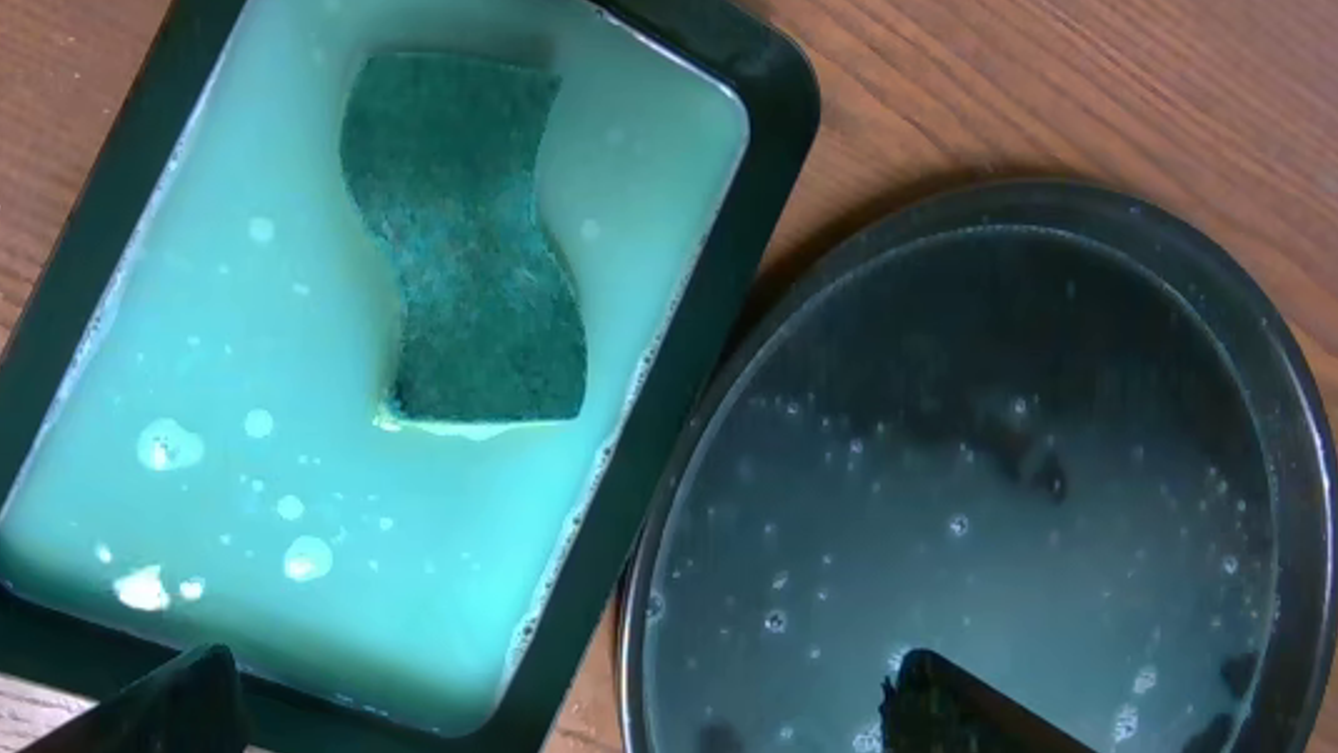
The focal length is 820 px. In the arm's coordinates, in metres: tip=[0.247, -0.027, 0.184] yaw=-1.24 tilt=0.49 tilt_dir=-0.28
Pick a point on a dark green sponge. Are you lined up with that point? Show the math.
Dark green sponge: at (466, 236)
Spot straight below the gripper: (402, 468)
Error right in the picture ≈ 0.017 m
Error up in the picture ≈ 0.075 m
Picture right, in the arm's axes = (cos(yaw), sin(yaw)) = (cos(-1.24), sin(-1.24)) = (0.325, -0.946)
Picture up, in the arm's axes = (-sin(yaw), cos(yaw)) = (0.946, 0.325)
Move = error right · picture right + error up · picture up = 0.017 · (0.325, -0.946) + 0.075 · (0.946, 0.325) = (0.076, 0.008) m
Goal = tip + move = (0.247, -0.027) + (0.076, 0.008) = (0.323, -0.019) m
Distance to move = √(0.076² + 0.008²) = 0.076 m
Lined up (within 0.02 m)? 0.076 ≥ 0.02, so no
